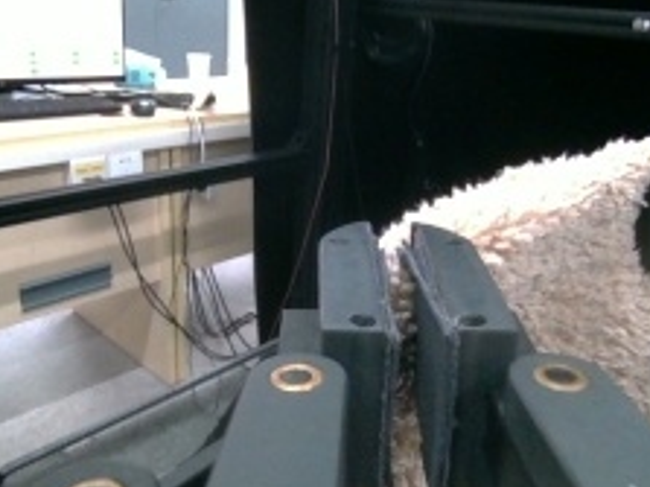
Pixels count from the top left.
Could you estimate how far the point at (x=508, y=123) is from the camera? 4.1 ft
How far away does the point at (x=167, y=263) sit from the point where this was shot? 5.4 ft
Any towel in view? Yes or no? Yes
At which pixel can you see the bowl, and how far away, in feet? I don't see any bowl in this image.
